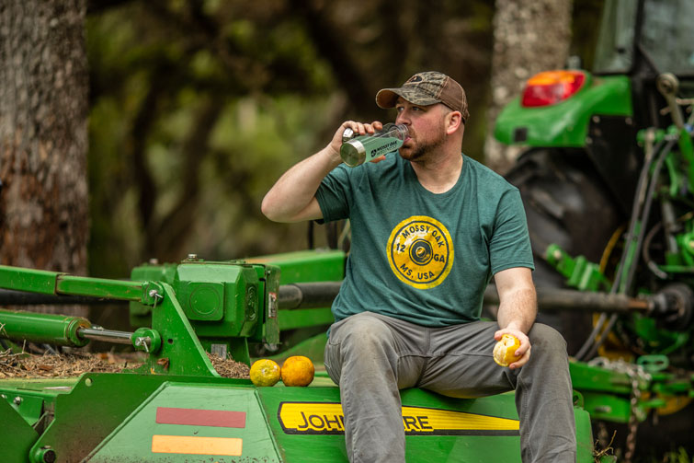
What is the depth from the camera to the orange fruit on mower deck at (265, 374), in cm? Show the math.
Edge pixels: (249, 372), (281, 372)
Actual size parallel to the image plane ~ 10.0 cm
Size in pixels = 281 - 249 = 32 px
Focal length ~ 2290 px
Distance from the camera = focal length * actual size / size in pixels = 2290 * 10.0 / 32 = 715.6 cm
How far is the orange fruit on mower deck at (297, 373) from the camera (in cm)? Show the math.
Edge pixels: (280, 371), (315, 371)
Actual size parallel to the image plane ~ 11.1 cm
Size in pixels = 315 - 280 = 35 px
Distance from the camera = focal length * actual size / size in pixels = 2290 * 11.1 / 35 = 726.3 cm
